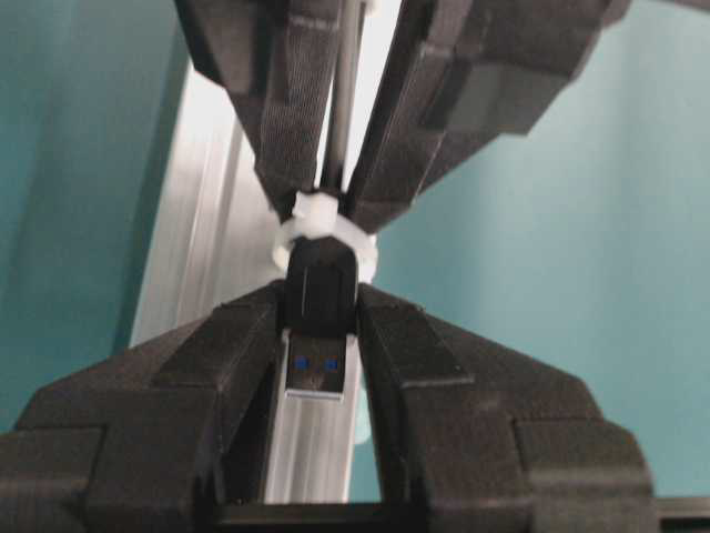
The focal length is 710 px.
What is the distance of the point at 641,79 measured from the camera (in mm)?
256

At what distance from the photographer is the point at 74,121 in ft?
0.720

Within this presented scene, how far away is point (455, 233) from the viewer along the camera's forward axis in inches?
8.91

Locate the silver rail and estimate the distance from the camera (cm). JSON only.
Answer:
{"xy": [212, 167], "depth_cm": 20.2}

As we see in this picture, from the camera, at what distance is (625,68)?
0.841ft

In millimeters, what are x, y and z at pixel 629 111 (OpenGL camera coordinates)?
(102, 54, -251)

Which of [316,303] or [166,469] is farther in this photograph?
[316,303]

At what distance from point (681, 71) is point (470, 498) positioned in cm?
24.1

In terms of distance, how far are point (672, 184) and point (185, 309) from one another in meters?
0.170

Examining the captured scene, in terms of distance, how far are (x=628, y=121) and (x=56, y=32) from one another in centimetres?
19.7

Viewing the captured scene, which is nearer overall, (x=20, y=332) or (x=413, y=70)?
(x=413, y=70)

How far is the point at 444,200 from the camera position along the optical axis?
9.02 inches

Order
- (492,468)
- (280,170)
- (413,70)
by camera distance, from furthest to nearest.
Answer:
(280,170), (413,70), (492,468)

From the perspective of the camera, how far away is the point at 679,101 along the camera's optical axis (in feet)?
0.838

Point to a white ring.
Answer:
(324,230)

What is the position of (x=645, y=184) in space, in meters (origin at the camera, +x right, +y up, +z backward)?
(0.104, 0.027, -0.242)

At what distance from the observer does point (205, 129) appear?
0.671 feet

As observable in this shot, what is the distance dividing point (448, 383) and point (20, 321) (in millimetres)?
152

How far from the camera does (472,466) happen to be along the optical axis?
73mm
